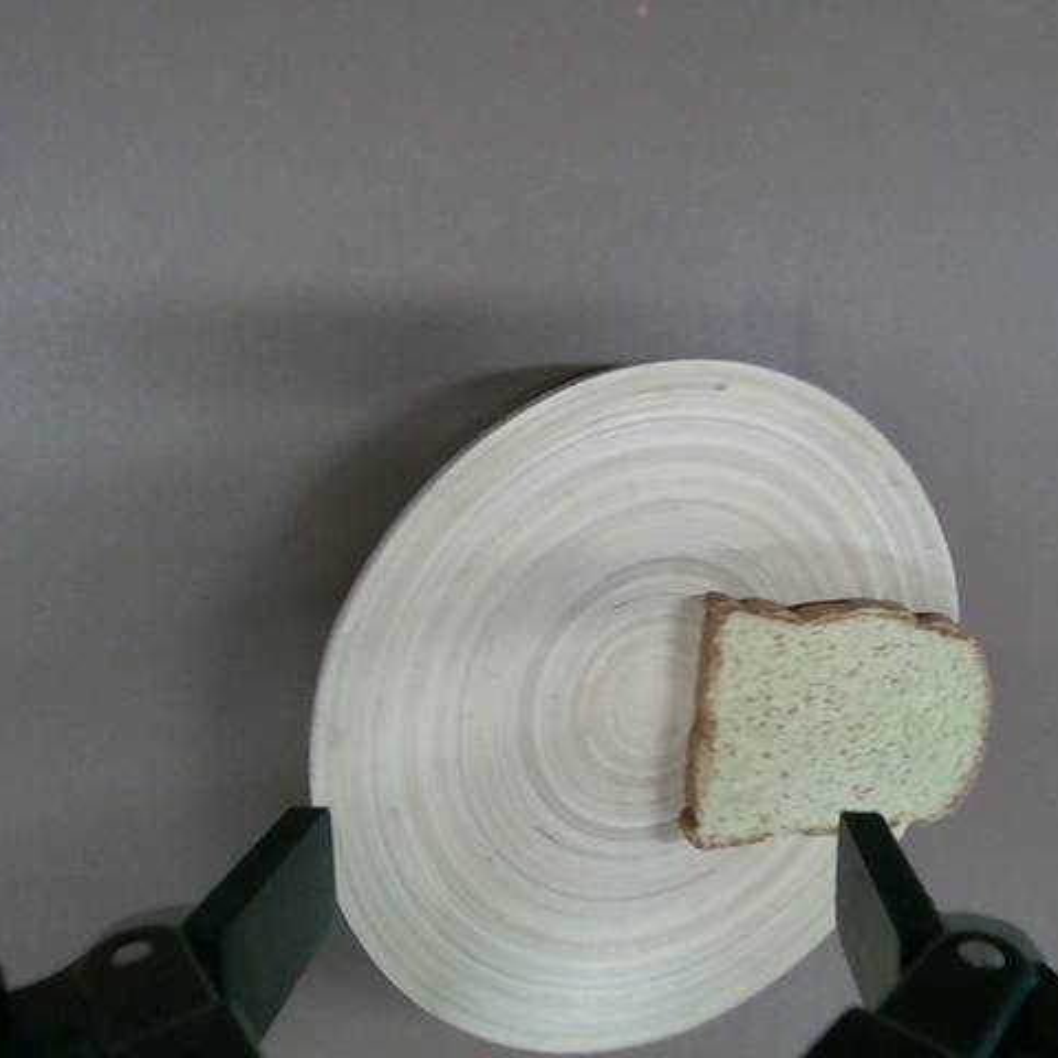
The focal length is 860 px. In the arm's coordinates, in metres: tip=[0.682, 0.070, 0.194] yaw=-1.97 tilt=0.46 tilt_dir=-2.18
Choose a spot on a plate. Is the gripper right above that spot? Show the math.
Plate: pixel (503, 710)
Going straight down, the gripper lands at: (414, 640)
Gap right in the image ≈ 0.038 m
Gap up in the image ≈ -0.041 m
Image right, in the arm's axes = (cos(yaw), sin(yaw)) = (cos(-1.97), sin(-1.97)) = (-0.389, -0.921)
Image up, in the arm's axes = (-sin(yaw), cos(yaw)) = (0.921, -0.389)
Move = gap right × image right + gap up × image up = 0.038 × (-0.389, -0.921) + (-0.041) × (0.921, -0.389) = (-0.053, -0.019) m
New position = tip + move = (0.682, 0.070) + (-0.053, -0.019) = (0.629, 0.051) m
Distance to move = √((-0.053)² + (-0.019)²) = 0.056 m
Lined up (within 0.02 m)? 0.056 ≥ 0.02, so no
